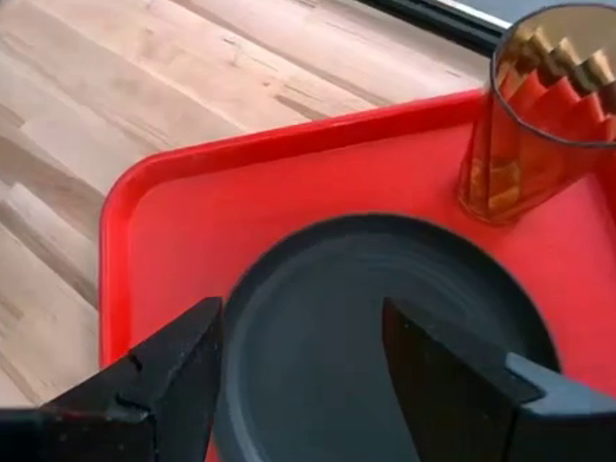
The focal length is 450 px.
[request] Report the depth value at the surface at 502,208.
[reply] 35 cm
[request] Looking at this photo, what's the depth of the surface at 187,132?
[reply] 45 cm
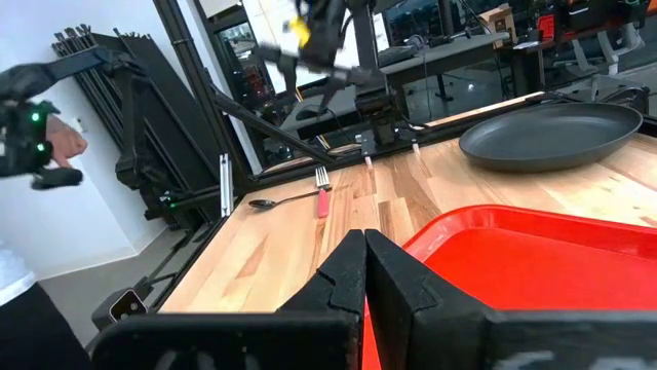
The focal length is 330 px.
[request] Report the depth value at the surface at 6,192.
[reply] 256 cm
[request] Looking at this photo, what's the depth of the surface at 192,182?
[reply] 280 cm
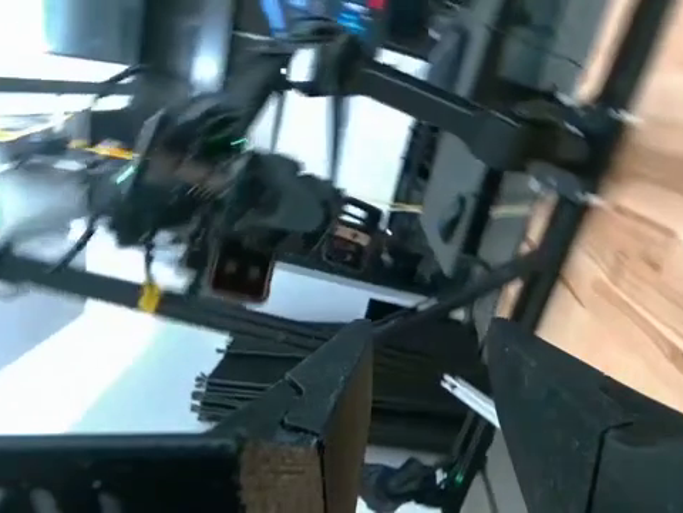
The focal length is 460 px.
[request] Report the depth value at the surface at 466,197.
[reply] 101 cm
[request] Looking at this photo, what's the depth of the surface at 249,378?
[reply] 274 cm
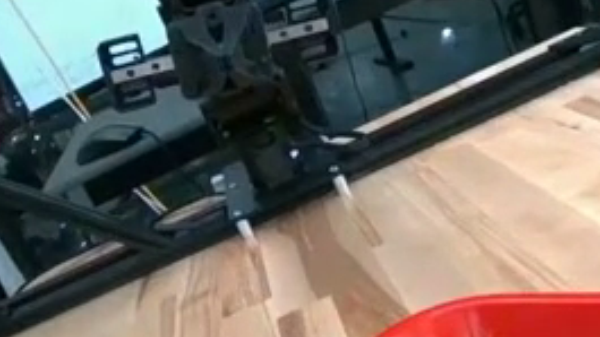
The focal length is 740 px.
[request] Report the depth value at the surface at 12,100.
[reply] 345 cm
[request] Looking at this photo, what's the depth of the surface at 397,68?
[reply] 355 cm
